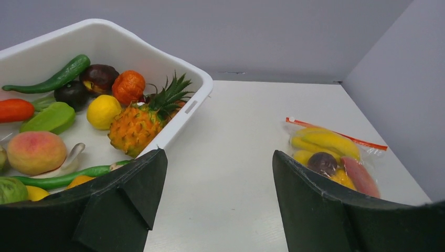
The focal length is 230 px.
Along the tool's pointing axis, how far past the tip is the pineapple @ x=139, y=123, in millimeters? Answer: roughly 180 millimeters
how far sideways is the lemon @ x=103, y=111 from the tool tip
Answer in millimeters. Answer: left: 241 millimeters
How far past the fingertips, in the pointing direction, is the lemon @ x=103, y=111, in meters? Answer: roughly 0.226 meters
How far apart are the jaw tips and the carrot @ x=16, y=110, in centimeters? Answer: roughly 44.1 centimeters
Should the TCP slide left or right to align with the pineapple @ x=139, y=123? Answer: left
